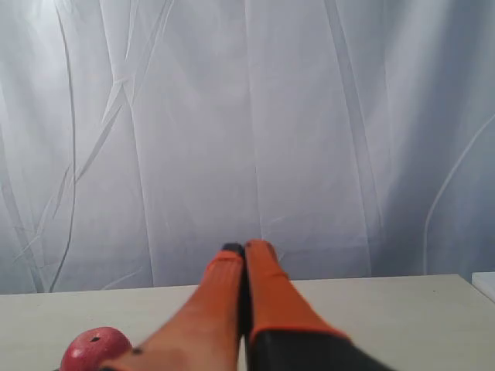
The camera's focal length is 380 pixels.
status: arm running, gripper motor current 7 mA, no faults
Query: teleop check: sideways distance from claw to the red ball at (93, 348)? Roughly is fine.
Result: To line the gripper up with the red ball at (93, 348), it needs to move 17 cm to the left.
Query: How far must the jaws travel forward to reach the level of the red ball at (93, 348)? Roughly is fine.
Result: Counting only the direction the gripper points, the red ball at (93, 348) is ahead of the jaw tips by 23 cm.
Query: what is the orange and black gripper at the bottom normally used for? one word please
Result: grasping
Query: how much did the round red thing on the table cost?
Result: can't tell from the photo
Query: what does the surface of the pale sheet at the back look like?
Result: it's mostly plain with creases and wrinkles running through it.
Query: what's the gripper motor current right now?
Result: it's 7 mA
